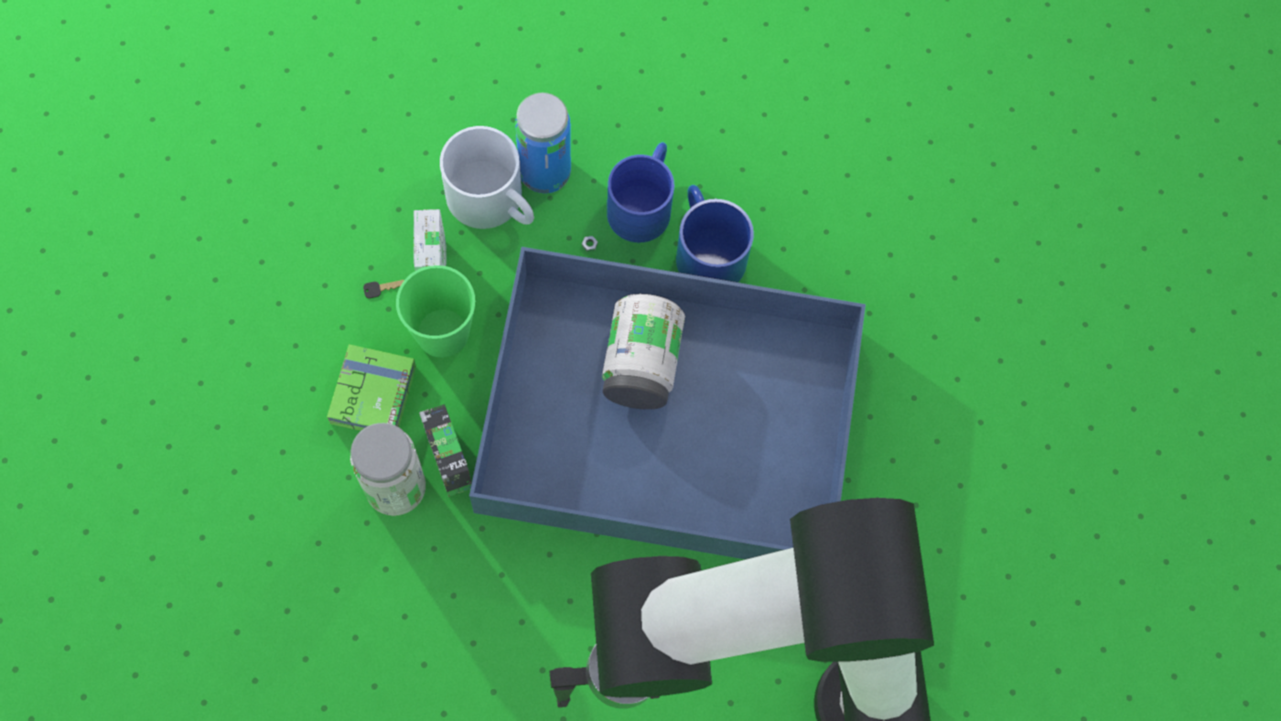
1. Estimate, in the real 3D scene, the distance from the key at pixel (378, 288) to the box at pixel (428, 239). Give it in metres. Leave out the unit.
0.11
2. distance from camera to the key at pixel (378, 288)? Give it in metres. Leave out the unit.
1.91
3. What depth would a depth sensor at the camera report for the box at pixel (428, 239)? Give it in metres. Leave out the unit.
1.84
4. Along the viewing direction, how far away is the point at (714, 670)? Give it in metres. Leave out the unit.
1.78
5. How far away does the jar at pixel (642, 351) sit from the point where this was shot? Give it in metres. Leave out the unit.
1.81
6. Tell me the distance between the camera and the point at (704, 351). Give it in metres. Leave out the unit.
1.90
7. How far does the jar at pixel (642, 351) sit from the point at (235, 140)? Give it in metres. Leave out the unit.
0.58
